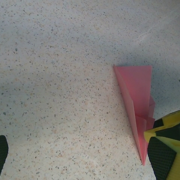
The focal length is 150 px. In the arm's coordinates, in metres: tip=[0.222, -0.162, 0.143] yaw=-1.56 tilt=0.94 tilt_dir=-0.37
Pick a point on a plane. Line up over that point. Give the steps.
Plane: pixel (137, 94)
Where the gripper would land: (33, 145)
Gap right in the image ~ 0.215 m
Gap up in the image ~ 0.110 m
Image right, in the arm's axes = (cos(yaw), sin(yaw)) = (cos(-1.56), sin(-1.56)) = (0.011, -1.000)
Image up, in the arm's axes = (-sin(yaw), cos(yaw)) = (1.000, 0.011)
Move = gap right * image right + gap up * image up = 0.215 * (0.011, -1.000) + 0.110 * (1.000, 0.011) = (0.112, -0.214) m
New position = tip + move = (0.222, -0.162) + (0.112, -0.214) = (0.334, -0.376) m
Length of the move = sqrt(0.112**2 + (-0.214)**2) = 0.242 m
Already lined up (within 0.02 m)? 0.242 >= 0.02, so no
